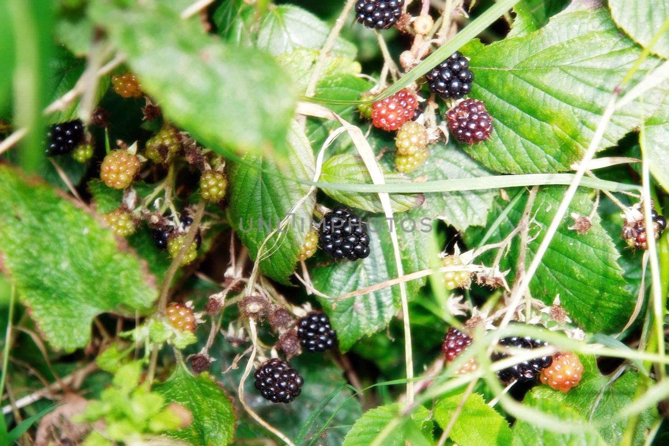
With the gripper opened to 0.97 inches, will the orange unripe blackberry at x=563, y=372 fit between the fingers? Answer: Yes.
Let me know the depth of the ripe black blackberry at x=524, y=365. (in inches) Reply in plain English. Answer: The ripe black blackberry at x=524, y=365 is at a depth of 9.0 inches.
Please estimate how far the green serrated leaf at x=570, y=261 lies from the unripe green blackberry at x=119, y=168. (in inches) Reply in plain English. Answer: distance from the green serrated leaf at x=570, y=261 to the unripe green blackberry at x=119, y=168 is roughly 6.4 inches
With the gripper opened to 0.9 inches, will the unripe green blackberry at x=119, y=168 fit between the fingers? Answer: Yes.
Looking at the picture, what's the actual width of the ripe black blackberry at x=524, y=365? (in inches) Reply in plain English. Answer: Side to side, the width of the ripe black blackberry at x=524, y=365 is about 0.6 inches.
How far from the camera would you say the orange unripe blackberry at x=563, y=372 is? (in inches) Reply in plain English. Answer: From where the picture was taken, the orange unripe blackberry at x=563, y=372 is about 9.1 inches away.
